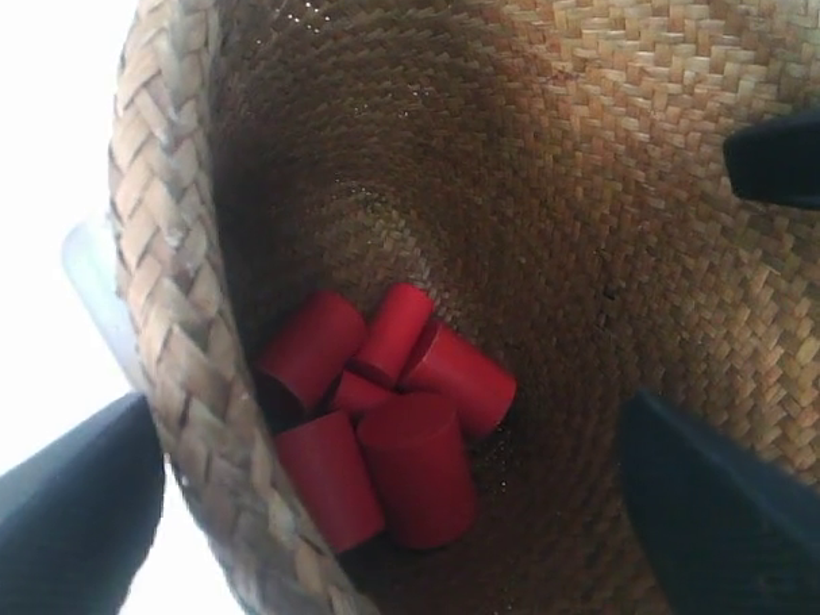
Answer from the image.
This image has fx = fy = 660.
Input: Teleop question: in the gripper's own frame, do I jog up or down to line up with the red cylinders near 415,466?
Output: down
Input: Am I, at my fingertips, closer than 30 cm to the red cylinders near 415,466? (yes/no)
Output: yes
